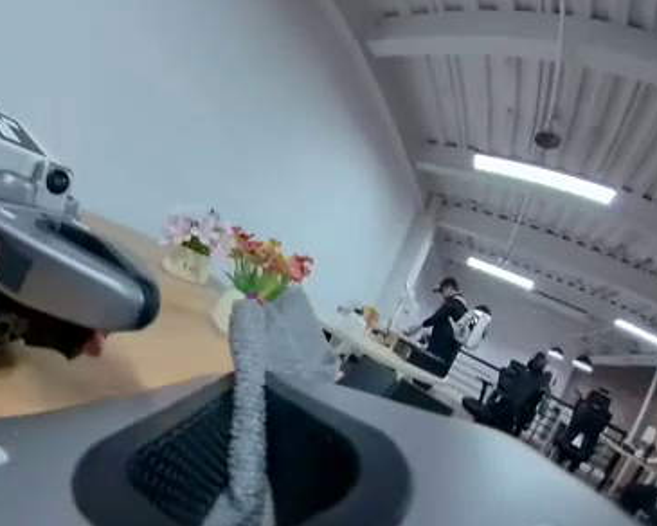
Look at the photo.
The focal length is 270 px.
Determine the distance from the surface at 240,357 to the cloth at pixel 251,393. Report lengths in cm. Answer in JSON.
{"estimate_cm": 1.4}
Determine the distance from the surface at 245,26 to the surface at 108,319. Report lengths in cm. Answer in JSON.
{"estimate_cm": 179.8}
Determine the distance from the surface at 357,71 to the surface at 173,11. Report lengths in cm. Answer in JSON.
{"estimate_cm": 160.4}
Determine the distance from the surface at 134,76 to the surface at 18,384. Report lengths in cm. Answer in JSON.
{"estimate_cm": 140.7}
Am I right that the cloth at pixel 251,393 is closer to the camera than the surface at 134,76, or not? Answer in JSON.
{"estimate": true}
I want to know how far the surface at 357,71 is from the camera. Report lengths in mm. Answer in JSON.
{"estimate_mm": 2068}
